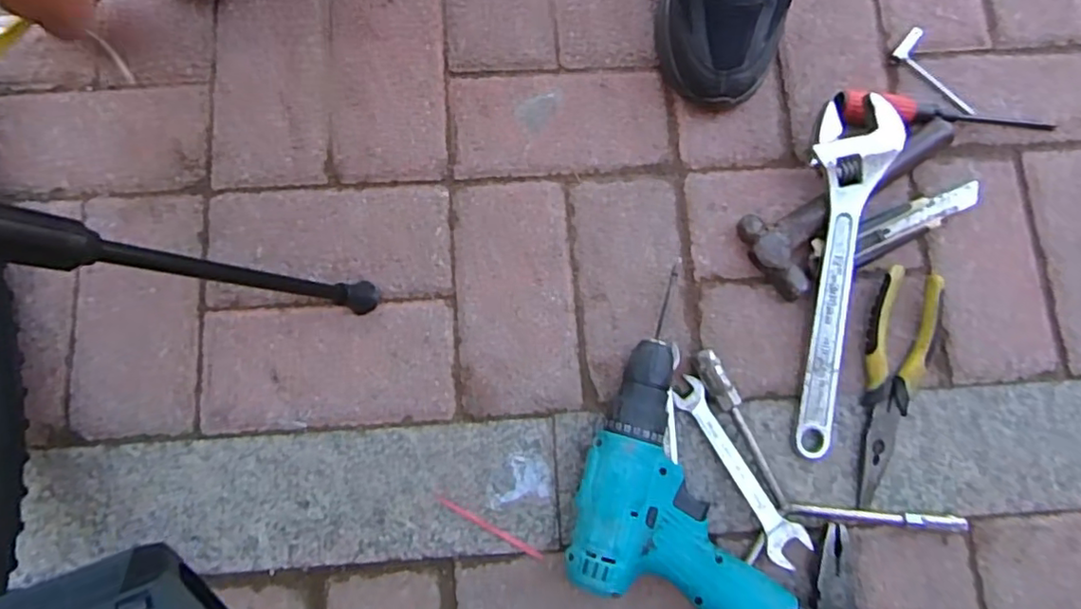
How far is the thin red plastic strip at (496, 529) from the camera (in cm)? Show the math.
Edges: (439, 498), (543, 558)
Physical size across the view ≈ 9.1 cm
Size in pixels = sqrt((543 - 439)^2 + (558 - 498)^2) = 120 px
Focal length ≈ 610 px
Depth = focal length * physical size / size in pixels = 610 * 9.1 / 120 = 46.3 cm
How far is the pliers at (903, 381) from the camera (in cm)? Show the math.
Edges: (903, 275), (857, 489)
Physical size across the view ≈ 17.1 cm
Size in pixels = sqrt((903 - 857)^2 + (489 - 275)^2) = 219 px
Depth = focal length * physical size / size in pixels = 610 * 17.1 / 219 = 47.6 cm
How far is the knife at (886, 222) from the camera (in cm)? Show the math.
Edges: (810, 260), (978, 190)
Physical size across the view ≈ 15.1 cm
Size in pixels = sqrt((978 - 810)^2 + (260 - 190)^2) = 182 px
Depth = focal length * physical size / size in pixels = 610 * 15.1 / 182 = 50.6 cm
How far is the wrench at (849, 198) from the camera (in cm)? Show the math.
Edges: (881, 94), (794, 447)
Physical size across the view ≈ 29.0 cm
Size in pixels = sqrt((881 - 794)^2 + (447 - 94)^2) = 364 px
Depth = focal length * physical size / size in pixels = 610 * 29.0 / 364 = 48.6 cm
